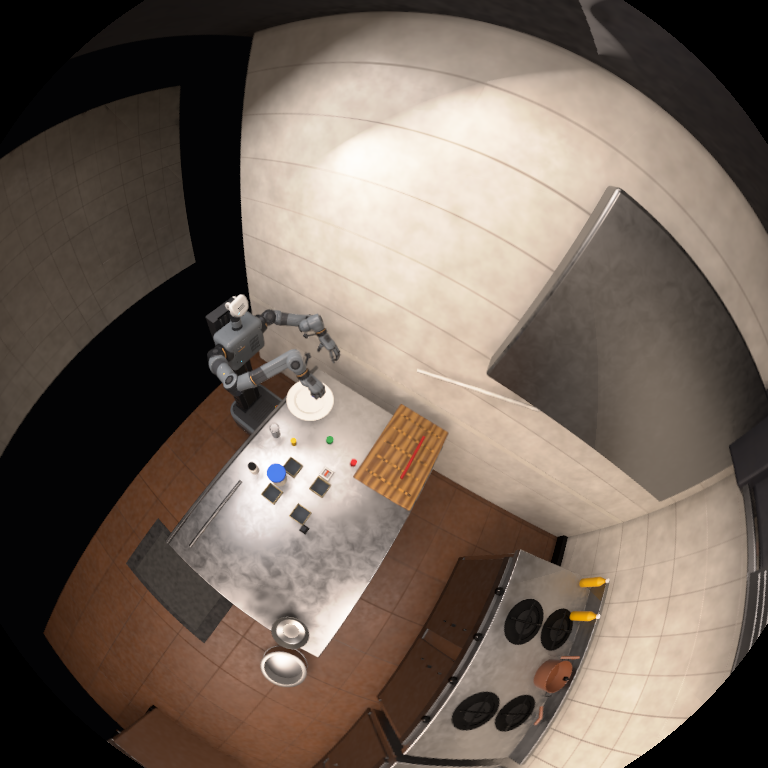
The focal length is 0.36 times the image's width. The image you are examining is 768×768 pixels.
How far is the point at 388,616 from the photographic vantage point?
1691mm

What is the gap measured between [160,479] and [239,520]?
57.94 inches

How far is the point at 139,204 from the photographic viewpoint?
198.5 cm

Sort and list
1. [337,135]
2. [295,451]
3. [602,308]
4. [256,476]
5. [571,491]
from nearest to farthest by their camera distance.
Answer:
[602,308]
[337,135]
[256,476]
[295,451]
[571,491]

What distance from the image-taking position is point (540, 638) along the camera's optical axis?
1.017 meters

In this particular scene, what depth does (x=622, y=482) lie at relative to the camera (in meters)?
1.380

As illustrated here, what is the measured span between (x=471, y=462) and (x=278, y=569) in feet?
5.526

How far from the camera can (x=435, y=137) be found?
0.753m

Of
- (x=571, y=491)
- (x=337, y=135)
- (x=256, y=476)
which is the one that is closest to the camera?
(x=337, y=135)

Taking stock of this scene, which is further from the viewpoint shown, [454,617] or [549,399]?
[454,617]

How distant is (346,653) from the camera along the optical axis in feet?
4.675

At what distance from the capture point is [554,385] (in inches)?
41.52

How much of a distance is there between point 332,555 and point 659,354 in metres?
1.755

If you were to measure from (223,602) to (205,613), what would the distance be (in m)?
0.222

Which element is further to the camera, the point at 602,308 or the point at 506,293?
the point at 506,293

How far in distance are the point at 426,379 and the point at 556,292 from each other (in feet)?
3.476

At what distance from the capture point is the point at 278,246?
1570 mm

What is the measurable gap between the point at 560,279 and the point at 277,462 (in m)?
1.601

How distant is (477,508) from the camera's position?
2414 mm

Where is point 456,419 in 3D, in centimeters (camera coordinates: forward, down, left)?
(187.6, 25.2, -51.4)

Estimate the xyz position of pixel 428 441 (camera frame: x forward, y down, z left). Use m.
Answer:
(1.693, 0.366, -0.283)

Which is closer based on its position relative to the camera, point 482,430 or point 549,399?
point 549,399

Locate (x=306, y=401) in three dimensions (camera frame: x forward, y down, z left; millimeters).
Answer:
(1671, 110, 489)
